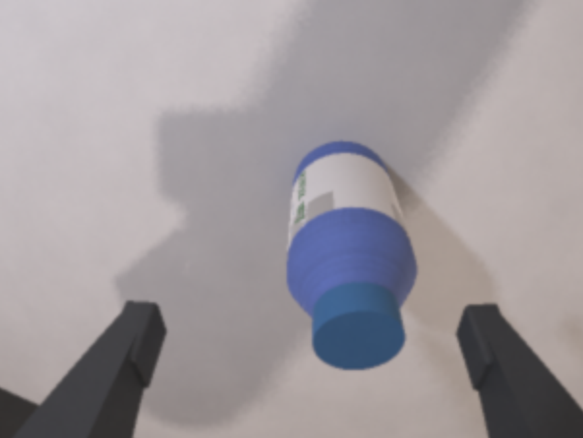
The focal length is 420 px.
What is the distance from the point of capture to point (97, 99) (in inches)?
7.57

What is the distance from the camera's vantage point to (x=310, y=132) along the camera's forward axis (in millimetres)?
199

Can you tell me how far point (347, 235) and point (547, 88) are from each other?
0.448 feet

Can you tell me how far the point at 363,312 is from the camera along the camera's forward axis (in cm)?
12.0

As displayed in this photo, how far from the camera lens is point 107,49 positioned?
7.00 inches

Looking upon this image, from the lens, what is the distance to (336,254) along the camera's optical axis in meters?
0.137

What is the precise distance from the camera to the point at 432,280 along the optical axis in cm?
24.8

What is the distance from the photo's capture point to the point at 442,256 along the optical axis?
23.7 centimetres

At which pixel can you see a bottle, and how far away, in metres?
[349,256], 0.135 metres

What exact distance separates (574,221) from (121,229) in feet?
0.916

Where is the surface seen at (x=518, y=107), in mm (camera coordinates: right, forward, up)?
(114, 184, 57)

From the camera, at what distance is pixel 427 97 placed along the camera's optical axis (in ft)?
0.609

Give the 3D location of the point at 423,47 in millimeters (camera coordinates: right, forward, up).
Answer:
(59, 172, 78)
